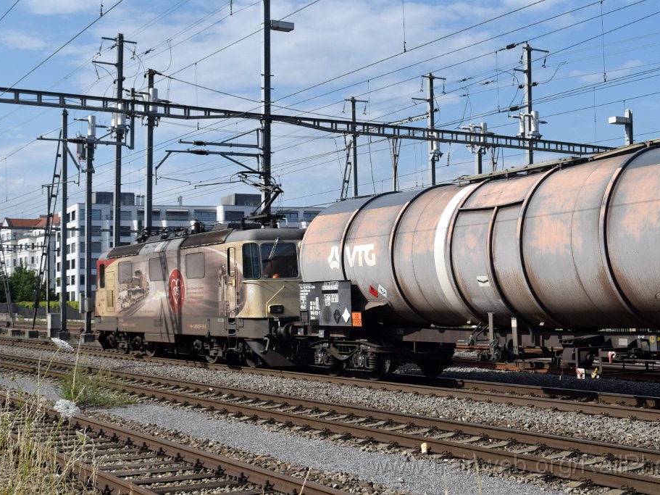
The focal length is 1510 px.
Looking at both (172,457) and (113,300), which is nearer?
(172,457)

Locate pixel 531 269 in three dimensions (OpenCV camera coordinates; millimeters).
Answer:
(2967, 331, 22240)

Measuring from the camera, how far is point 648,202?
19.5 metres

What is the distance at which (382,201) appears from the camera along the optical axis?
29430 millimetres

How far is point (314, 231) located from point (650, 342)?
12.0m

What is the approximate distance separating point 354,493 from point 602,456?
382 cm

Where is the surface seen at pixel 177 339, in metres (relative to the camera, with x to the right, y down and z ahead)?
(-4.18, 2.51, 41.19)

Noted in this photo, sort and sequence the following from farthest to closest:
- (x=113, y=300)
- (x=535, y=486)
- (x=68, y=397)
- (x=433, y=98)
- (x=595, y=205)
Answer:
1. (x=433, y=98)
2. (x=113, y=300)
3. (x=68, y=397)
4. (x=595, y=205)
5. (x=535, y=486)

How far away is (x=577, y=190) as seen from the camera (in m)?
21.6

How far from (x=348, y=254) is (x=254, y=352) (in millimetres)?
7649

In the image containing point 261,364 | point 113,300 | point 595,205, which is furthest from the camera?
point 113,300

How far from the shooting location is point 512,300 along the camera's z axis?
23161 millimetres

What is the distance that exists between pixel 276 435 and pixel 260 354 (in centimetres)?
1416

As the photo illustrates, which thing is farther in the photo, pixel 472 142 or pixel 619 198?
pixel 472 142

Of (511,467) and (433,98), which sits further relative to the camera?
(433,98)

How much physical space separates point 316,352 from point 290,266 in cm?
344

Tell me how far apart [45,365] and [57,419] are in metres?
17.8

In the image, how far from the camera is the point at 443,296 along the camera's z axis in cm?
2545

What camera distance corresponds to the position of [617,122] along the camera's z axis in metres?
55.1

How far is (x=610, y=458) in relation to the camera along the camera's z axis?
16.2 m

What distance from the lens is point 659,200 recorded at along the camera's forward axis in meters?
19.2

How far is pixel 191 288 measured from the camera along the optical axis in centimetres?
3904

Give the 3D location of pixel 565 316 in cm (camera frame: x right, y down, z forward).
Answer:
(347, 101, 2223)
